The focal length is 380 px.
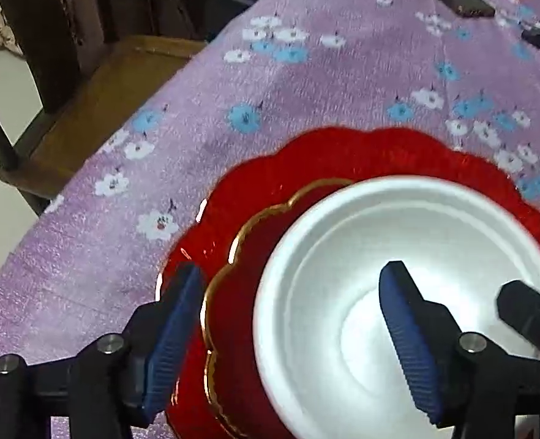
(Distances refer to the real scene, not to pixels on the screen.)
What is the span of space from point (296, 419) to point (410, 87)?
0.265m

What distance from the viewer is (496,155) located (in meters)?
0.250

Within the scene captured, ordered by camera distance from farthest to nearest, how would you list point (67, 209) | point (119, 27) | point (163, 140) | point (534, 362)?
point (119, 27)
point (163, 140)
point (67, 209)
point (534, 362)

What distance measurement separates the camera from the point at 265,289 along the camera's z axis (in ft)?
0.463

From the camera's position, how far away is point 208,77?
258mm

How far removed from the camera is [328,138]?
0.609 ft

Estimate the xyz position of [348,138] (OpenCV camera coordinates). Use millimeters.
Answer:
(40, -41, 187)

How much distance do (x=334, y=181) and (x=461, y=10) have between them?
0.353m

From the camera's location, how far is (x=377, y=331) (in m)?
0.174

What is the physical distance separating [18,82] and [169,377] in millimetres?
1814

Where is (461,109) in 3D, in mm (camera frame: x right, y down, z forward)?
(158, -88, 273)

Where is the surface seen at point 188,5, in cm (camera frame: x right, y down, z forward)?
(-28.6, -71.2, 110.2)

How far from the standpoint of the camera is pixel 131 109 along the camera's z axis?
2.044ft

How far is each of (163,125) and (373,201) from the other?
5.68 inches

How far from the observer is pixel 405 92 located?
0.278 m

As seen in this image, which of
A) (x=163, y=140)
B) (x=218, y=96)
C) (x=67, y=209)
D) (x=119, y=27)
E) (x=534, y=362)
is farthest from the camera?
(x=119, y=27)

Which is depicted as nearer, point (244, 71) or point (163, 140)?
point (163, 140)

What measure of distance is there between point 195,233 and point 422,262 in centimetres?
10.9

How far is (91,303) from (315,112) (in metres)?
0.187

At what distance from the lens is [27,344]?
0.154 m

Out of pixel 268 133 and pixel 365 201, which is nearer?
pixel 365 201

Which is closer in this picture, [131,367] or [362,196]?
[131,367]

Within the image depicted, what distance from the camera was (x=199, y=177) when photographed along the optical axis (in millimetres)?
213
